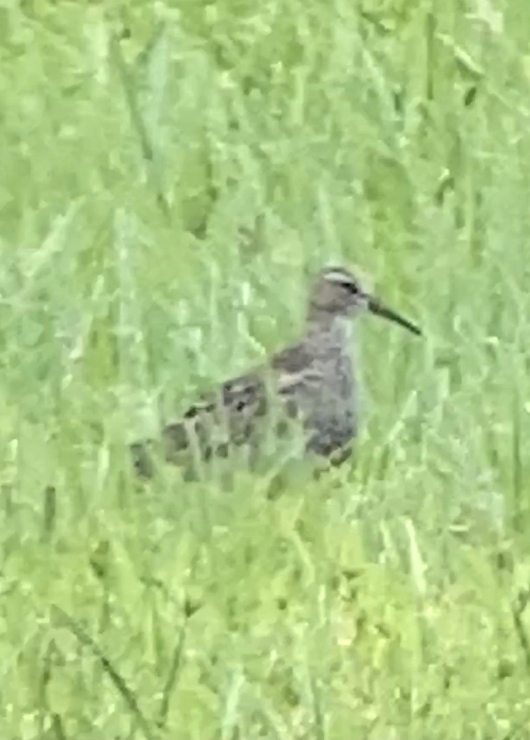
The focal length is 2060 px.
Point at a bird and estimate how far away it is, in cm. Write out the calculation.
Location: (286, 388)
Opposite edges: (142, 476), (392, 310)
Apparent size = sqrt((392 - 142)^2 + (476 - 310)^2) = 300 px
Real size ≈ 15.0 cm
Depth = focal length * real size / apparent size = 2060 * 15.0 / 300 = 103.0 cm
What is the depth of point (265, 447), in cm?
102.4
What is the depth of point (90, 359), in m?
1.015
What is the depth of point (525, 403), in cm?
103.5
